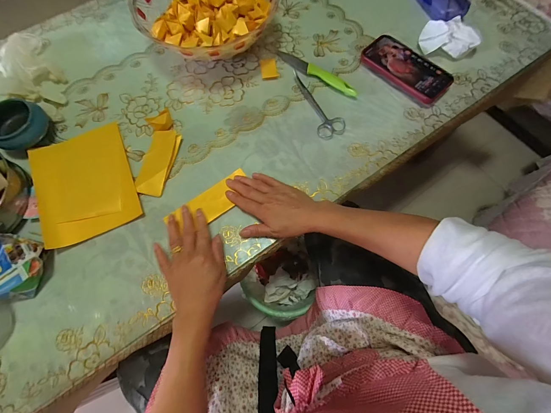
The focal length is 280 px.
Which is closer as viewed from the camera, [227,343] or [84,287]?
[84,287]

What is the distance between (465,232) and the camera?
0.272 metres

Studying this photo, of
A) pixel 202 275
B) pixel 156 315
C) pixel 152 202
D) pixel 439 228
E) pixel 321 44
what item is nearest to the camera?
pixel 439 228

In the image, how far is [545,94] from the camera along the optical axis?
63.6 cm

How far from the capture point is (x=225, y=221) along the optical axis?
0.444 meters

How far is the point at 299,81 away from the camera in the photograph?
0.528 m

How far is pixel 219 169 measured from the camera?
47.6 cm

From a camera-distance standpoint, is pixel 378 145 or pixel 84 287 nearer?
pixel 84 287

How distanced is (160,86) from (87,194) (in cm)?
25.3

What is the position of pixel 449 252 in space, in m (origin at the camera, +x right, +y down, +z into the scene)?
(0.171, 0.045, 0.271)

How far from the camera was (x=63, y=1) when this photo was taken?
1.685m

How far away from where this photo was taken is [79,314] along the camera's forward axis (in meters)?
0.398

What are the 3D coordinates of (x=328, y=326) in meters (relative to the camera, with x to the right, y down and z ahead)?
(0.089, 0.201, 0.461)

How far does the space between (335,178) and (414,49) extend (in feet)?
1.094

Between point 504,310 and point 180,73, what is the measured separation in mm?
617

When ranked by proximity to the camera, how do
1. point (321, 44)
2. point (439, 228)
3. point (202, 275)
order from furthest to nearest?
1. point (321, 44)
2. point (202, 275)
3. point (439, 228)

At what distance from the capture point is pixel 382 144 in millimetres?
485

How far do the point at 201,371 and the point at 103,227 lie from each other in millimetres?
273

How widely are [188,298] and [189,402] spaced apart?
4.26 inches

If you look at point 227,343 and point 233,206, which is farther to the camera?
point 227,343

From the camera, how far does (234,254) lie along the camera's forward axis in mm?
428

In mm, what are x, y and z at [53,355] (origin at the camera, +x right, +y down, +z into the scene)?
(-307, 207, 381)

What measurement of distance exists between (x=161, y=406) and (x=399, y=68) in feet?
2.036
